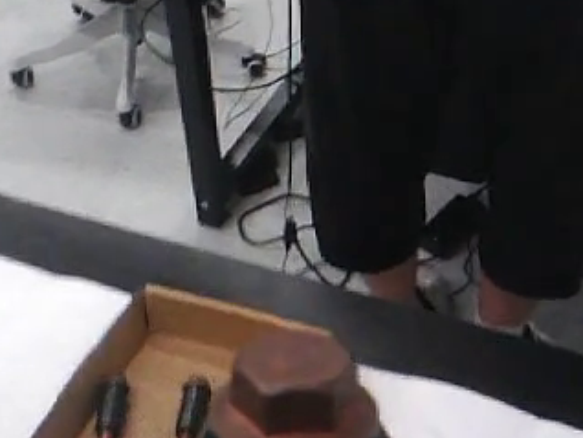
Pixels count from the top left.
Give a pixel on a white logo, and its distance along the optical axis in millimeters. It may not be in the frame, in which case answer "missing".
missing
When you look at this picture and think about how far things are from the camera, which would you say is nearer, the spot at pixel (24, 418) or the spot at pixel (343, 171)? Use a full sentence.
The nearer to the camera, of the spot at pixel (24, 418) and the spot at pixel (343, 171), is the spot at pixel (24, 418).
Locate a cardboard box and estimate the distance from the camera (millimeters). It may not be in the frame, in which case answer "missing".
(167, 352), 674 millimetres
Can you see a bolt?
Yep.
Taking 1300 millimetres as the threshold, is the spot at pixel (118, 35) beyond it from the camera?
Yep.
